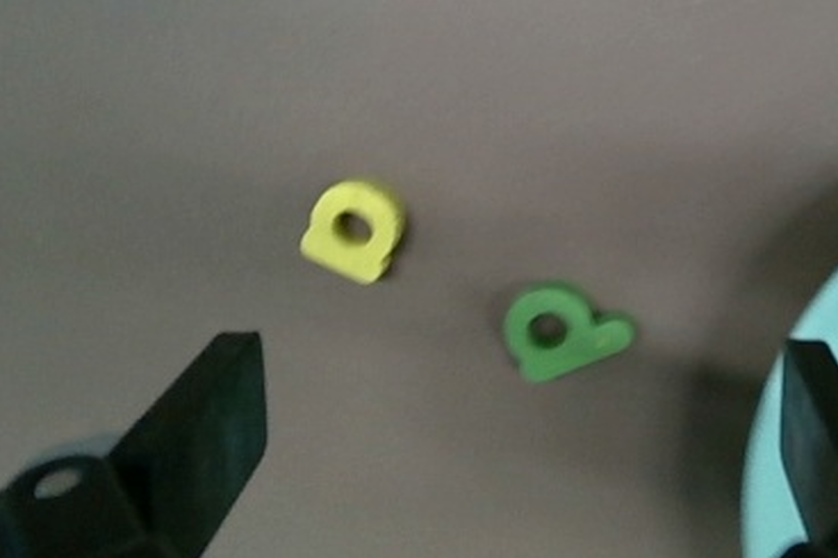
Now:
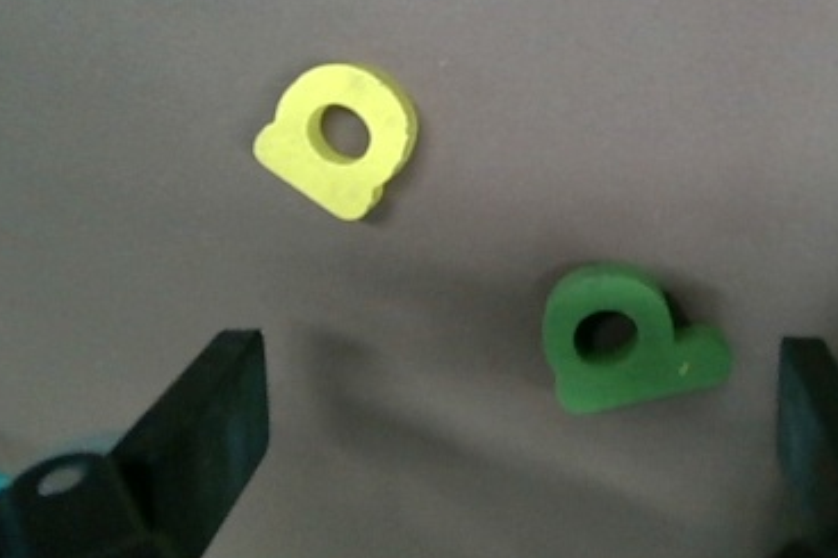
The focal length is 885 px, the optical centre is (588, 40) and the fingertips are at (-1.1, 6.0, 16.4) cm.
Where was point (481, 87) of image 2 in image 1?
[441, 179]
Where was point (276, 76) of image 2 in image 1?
[308, 197]
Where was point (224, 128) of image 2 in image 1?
[278, 237]
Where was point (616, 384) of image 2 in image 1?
[559, 359]
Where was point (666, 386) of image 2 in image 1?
[592, 355]
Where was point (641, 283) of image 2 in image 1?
[566, 291]
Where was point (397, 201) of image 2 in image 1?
[399, 263]
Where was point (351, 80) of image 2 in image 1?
[355, 191]
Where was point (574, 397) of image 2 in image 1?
[532, 371]
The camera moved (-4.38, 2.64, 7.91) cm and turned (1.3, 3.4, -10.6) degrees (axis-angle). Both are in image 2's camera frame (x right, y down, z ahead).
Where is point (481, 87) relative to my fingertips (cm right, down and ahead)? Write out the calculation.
Same point in image 1: (441, 179)
Lens distortion: small
Without the rotation = (441, 179) rotated by (-1.3, -3.4, 10.6) degrees = (361, 167)
Disparity in x = 361 − 481 = -120 px
Pixels from centre = 361 − 588 = -227 px
Depth = (focal length × move right − pixels from centre × move ahead) / disparity = (885 × (-4.38) − (-227) × 7.91) / (-120) = (-3876.3 − (-1795.57)) / (-120) = -2080.73 / (-120) = 17.3 cm
Right of the camera = (x − centre x) × depth / focal length = (481 − 588) × 17.3 / 885 = -2.1 cm
Down from the camera = (y − centre y) × depth / focal length = (87 − 40) × 17.3 / 885 = 0.9 cm
Offset = (right, down, depth) − fingertips = (-2.1, 0.9, 17.3) − (-1.1, 6.0, 16.4) = (-1.0, -5.1, 0.9) cm
Between the fingers? no
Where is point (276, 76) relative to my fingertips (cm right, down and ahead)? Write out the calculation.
Same point in image 1: (308, 197)
Lens distortion: small
Without the rotation = (308, 197) rotated by (-1.3, -3.4, 10.6) degrees = (221, 161)
Disparity in y = 161 − 76 = 85 px
Pixels from centre = 161 − 40 = 121 px
Depth = (focal length × move down − pixels from centre × move ahead) / disparity = (885 × 2.64 − 121 × 7.91) / 85 = (2336.4 − 957.11) / 85 = 1379.29 / 85 = 16.2 cm
Right of the camera = (x − centre x) × depth / focal length = (276 − 588) × 16.2 / 885 = -5.7 cm
Down from the camera = (y − centre y) × depth / focal length = (76 − 40) × 16.2 / 885 = 0.7 cm
Offset = (right, down, depth) − fingertips = (-5.7, 0.7, 16.2) − (-1.1, 6.0, 16.4) = (-4.6, -5.3, -0.2) cm
Between the fingers? no
